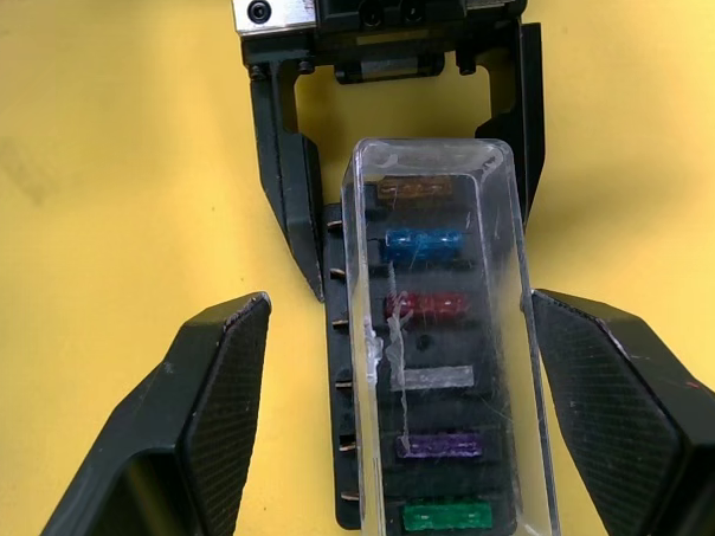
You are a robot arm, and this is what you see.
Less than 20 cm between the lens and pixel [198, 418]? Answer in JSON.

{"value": true}

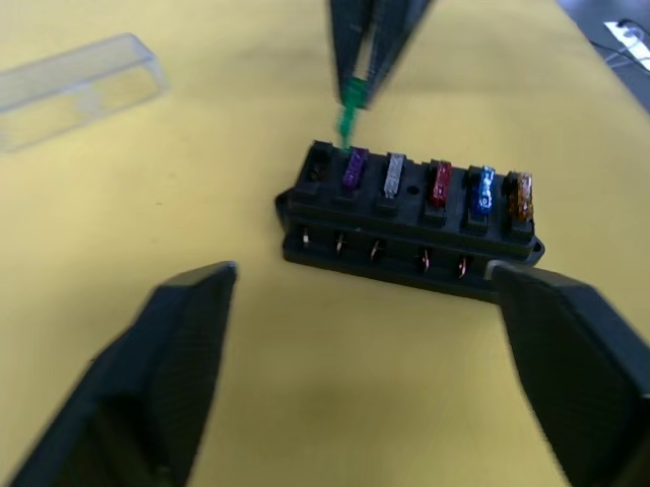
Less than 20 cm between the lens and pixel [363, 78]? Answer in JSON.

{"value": true}

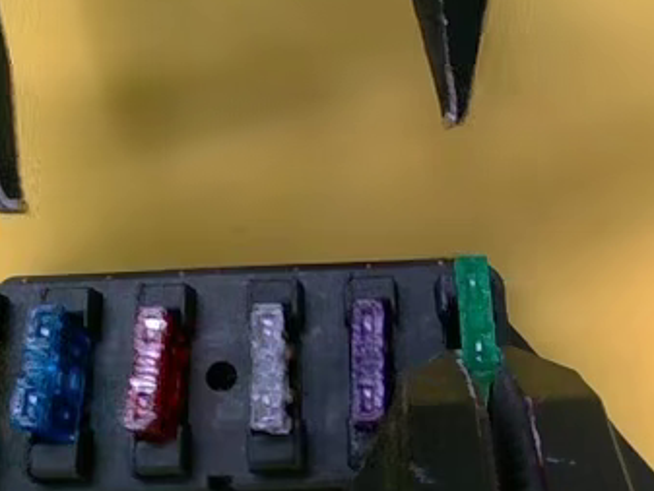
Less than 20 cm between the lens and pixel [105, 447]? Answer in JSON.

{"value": true}

